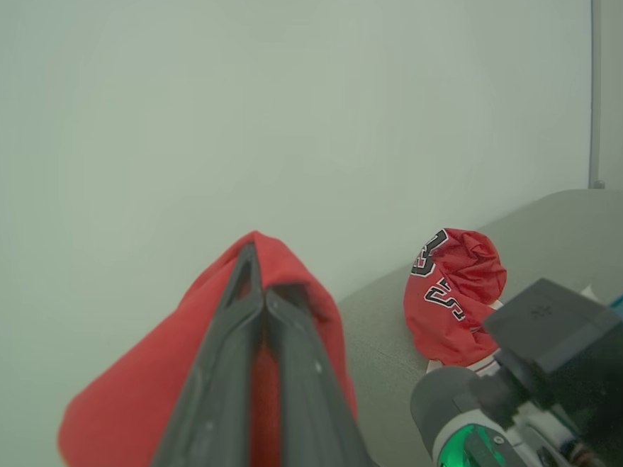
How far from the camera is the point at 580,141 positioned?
1.424m

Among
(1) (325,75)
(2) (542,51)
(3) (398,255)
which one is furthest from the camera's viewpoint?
(2) (542,51)

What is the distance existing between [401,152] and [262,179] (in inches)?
15.25

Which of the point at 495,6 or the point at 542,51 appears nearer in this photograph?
the point at 495,6

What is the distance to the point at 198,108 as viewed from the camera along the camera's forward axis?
0.573m

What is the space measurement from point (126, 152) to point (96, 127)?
5.5 cm

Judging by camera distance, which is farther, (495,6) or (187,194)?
(495,6)

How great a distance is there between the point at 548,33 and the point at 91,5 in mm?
1346

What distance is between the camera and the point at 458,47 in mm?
938

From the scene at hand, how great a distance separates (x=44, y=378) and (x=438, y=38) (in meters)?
1.094

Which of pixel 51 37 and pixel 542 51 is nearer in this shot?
pixel 51 37

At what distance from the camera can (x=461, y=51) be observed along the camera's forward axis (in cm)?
94.8

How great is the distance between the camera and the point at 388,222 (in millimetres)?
901

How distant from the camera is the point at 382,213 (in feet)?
2.900

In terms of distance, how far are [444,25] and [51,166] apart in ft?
3.015

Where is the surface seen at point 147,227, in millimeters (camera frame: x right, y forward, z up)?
(-275, 556, 11)

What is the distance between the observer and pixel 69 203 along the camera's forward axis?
0.478m

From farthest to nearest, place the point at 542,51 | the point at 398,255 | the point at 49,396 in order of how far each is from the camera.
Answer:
the point at 542,51 → the point at 398,255 → the point at 49,396

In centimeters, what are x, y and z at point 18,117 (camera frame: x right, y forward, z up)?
(-39.9, 41.9, 16.1)

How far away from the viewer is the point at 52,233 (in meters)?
0.470

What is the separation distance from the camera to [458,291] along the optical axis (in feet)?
1.854

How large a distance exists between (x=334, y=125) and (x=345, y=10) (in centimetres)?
22.3

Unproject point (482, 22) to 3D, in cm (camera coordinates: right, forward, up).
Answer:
(44.8, 97.7, 55.7)
